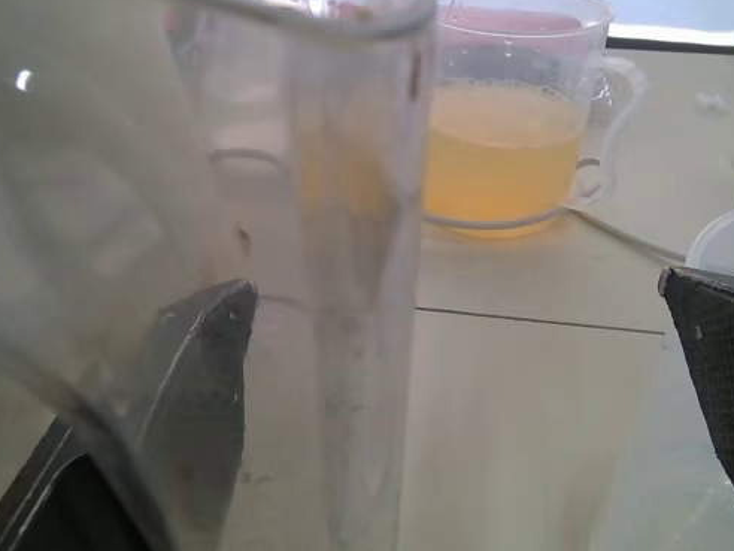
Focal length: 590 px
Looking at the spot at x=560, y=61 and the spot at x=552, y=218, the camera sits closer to the spot at x=560, y=61.
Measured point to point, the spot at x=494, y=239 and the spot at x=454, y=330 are 2.8 inches apart.
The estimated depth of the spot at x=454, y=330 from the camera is 9.7 inches.
